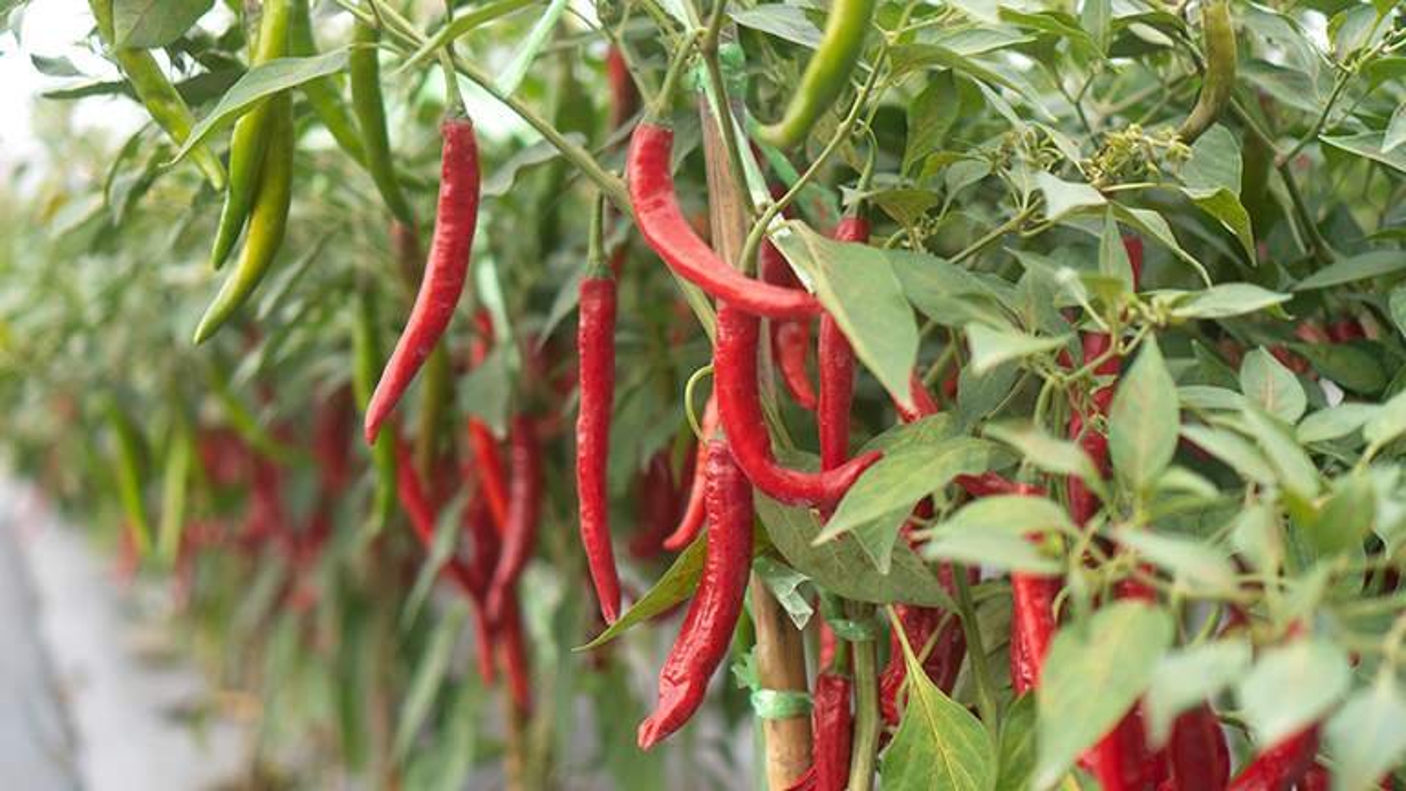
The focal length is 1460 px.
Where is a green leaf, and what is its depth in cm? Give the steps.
Location: (848, 563)
Endpoints: (757, 511), (954, 610)
Size in the image = √((954 - 757)² + (610 - 511)²) = 220 px
True size ≈ 6.9 cm
Distance = focal length × true size / size in the image = 1460 × 6.9 / 220 = 45.8 cm
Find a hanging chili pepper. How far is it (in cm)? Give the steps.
Location: (594, 418)
Endpoints: (599, 198), (610, 621)
Size in the image = √((610 - 599)² + (621 - 198)²) = 423 px
True size ≈ 14.6 cm
Distance = focal length × true size / size in the image = 1460 × 14.6 / 423 = 50.4 cm
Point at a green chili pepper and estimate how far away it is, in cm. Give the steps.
Location: (259, 220)
Endpoints: (204, 341), (292, 99)
Size in the image = √((292 - 204)² + (341 - 99)²) = 258 px
True size ≈ 9.1 cm
Distance = focal length × true size / size in the image = 1460 × 9.1 / 258 = 51.5 cm
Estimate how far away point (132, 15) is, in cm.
46.9
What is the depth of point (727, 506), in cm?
45.9
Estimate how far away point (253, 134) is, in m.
0.50
